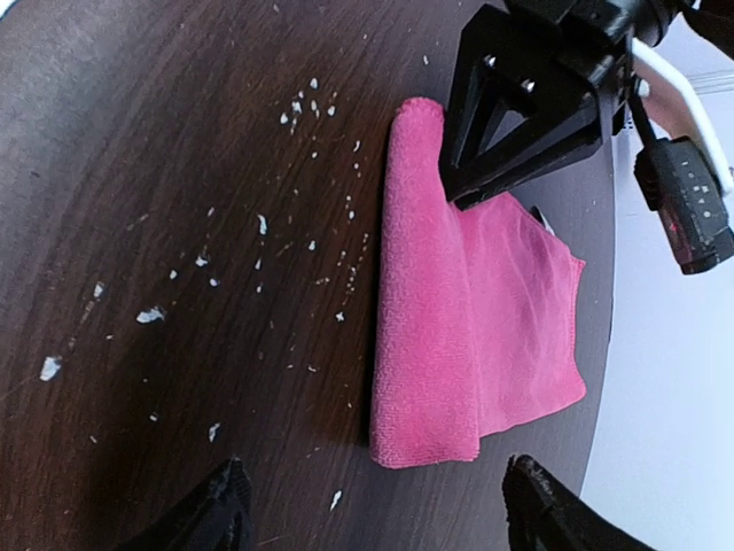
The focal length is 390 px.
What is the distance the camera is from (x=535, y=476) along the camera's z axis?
0.076 metres

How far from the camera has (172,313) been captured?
3.99 inches

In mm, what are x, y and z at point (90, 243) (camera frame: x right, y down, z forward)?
(-75, -8, 84)

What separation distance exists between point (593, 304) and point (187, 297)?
0.490 m

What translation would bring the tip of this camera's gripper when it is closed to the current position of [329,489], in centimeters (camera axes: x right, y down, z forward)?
(-1.9, 3.2, 4.7)

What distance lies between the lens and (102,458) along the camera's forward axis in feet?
0.268

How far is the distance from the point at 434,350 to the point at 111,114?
0.436ft

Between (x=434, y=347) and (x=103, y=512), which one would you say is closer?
(x=103, y=512)

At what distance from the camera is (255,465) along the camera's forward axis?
117mm

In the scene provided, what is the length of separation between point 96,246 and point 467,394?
13.3 centimetres

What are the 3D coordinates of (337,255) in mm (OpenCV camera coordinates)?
(-13, -7, 147)

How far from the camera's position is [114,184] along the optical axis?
8.9 cm

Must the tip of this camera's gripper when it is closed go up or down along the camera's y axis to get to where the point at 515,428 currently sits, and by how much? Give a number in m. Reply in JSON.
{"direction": "down", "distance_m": 0.062}

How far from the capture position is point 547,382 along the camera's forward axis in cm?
26.2

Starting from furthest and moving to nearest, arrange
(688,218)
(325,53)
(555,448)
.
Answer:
1. (555,448)
2. (325,53)
3. (688,218)

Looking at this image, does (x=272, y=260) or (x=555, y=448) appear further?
(x=555, y=448)

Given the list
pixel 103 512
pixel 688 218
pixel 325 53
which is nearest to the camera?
pixel 103 512

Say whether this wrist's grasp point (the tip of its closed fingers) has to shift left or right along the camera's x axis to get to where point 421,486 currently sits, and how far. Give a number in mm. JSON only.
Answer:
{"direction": "right", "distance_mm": 24}

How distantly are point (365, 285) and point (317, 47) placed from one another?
101 mm

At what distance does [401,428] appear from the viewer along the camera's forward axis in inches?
5.19

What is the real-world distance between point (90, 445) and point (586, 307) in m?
0.480

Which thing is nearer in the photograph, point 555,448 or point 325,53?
point 325,53

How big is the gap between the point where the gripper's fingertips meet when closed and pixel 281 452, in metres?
0.047

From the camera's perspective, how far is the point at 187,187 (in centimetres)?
10.5

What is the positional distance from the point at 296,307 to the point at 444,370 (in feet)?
0.192

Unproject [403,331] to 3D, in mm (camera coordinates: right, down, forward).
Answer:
(11, 21, 142)

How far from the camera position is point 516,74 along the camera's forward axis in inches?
5.28
